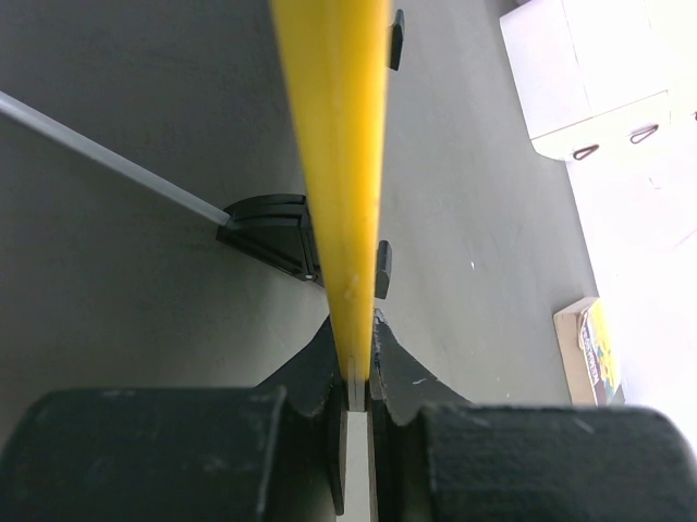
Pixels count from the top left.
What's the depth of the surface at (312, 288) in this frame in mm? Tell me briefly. The depth of the surface at (312, 288) is 192 millimetres.
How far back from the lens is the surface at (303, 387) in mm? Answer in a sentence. From the viewpoint of this photo, the surface at (303, 387) is 82 millimetres away.
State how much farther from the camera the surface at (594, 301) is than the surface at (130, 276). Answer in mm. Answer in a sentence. Along the optical axis, the surface at (594, 301) is offset behind the surface at (130, 276) by 432 millimetres.
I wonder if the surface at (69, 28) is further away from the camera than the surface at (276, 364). No.
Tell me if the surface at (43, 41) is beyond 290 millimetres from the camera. No.
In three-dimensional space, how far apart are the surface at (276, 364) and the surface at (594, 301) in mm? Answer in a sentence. Measured in 3D, the distance from the surface at (276, 364) to the surface at (594, 301) is 528 millimetres.
